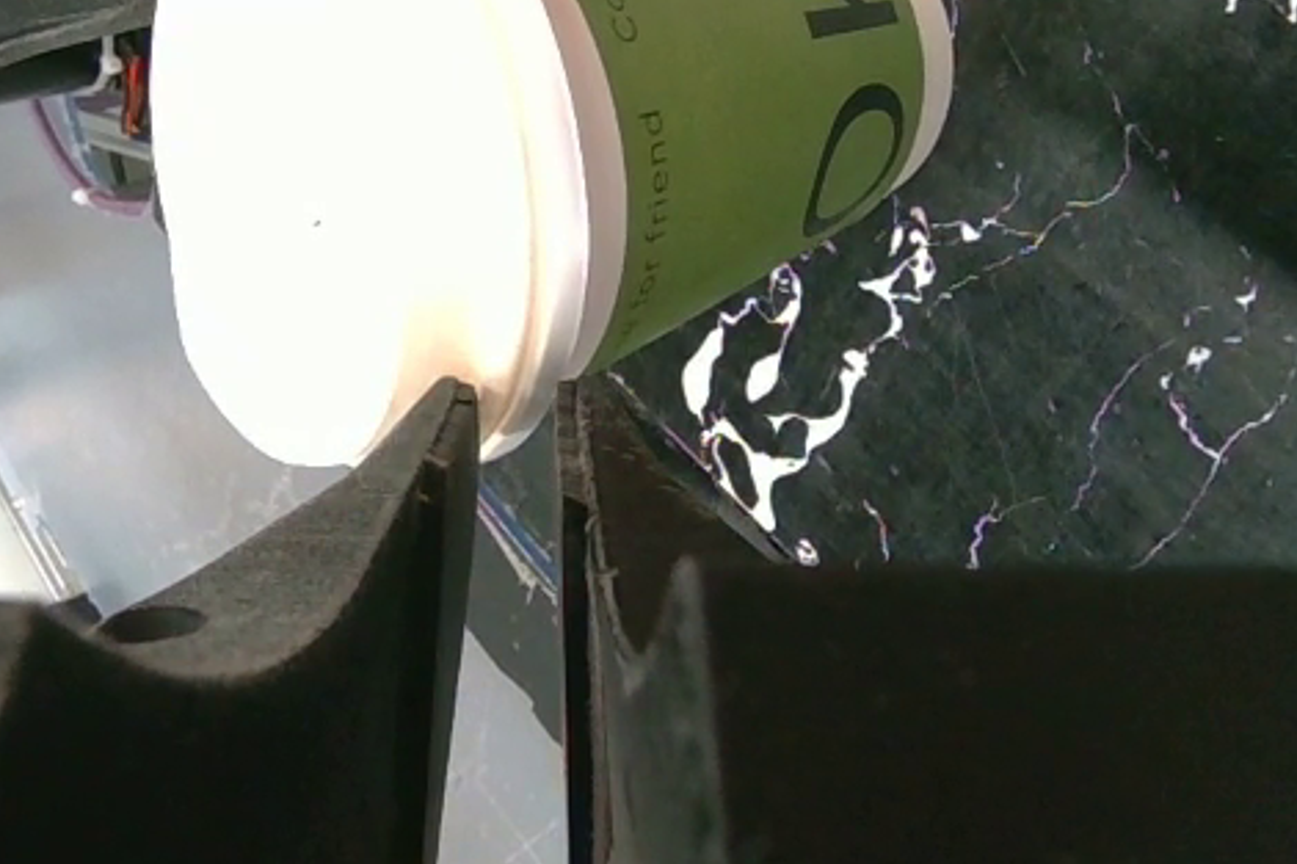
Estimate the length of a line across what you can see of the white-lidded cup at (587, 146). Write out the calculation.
Real span ≈ 13.1 cm
Opposite edges: (155, 146), (931, 146)
Apparent span = 931 - 155 = 776 px
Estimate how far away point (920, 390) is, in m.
0.24
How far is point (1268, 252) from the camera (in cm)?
18.4
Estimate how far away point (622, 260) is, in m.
0.16
